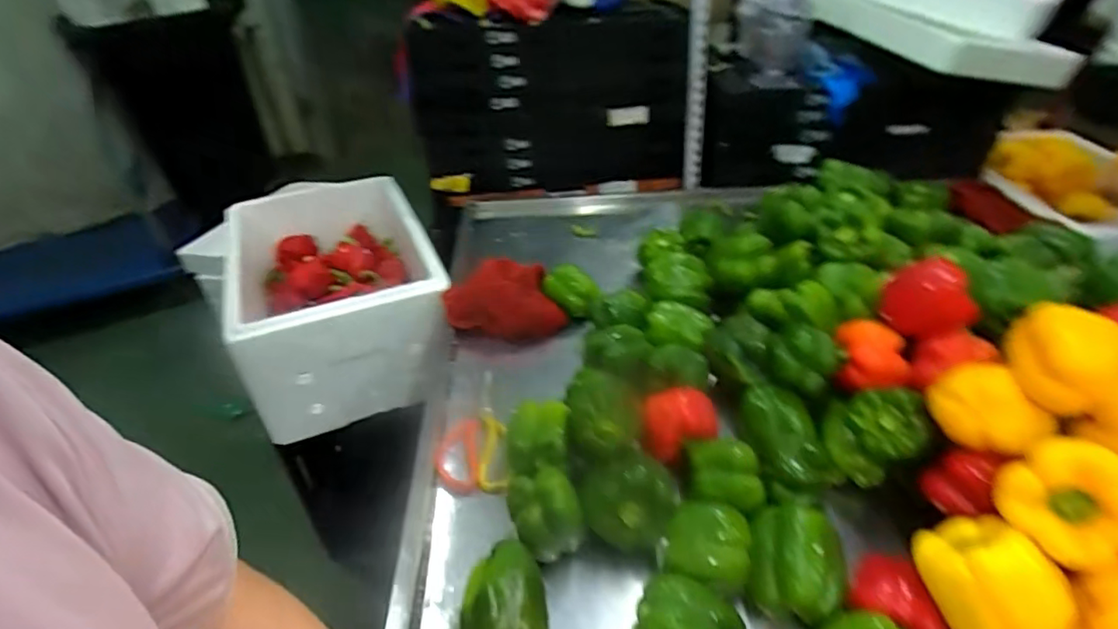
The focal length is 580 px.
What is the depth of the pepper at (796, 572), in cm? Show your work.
Edge pixels: (804, 504), (804, 625)
Physical span ~ 11.5 cm
Apparent span = 625 - 504 = 121 px
Depth = focal length * physical span / apparent span = 580 * 11.5 / 121 = 55.1 cm
